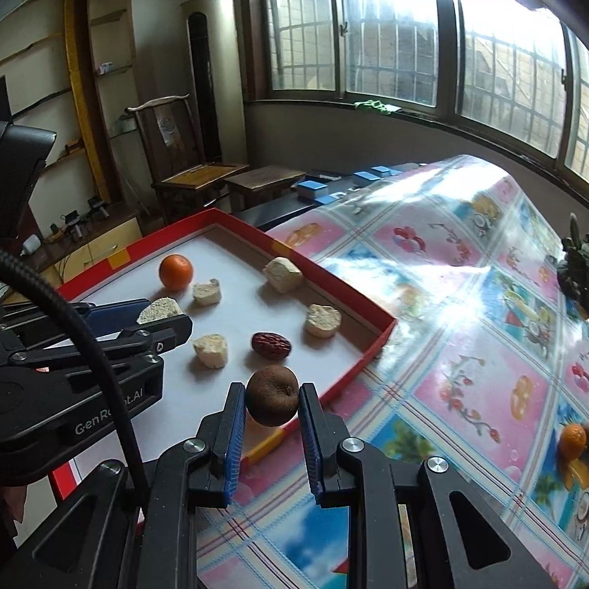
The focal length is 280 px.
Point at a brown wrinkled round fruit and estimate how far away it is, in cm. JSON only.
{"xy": [271, 401], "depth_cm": 10.8}
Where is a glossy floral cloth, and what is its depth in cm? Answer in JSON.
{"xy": [468, 340], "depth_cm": 21.7}
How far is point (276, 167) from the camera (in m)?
1.398
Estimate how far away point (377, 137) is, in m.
1.115
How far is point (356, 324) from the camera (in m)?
0.230
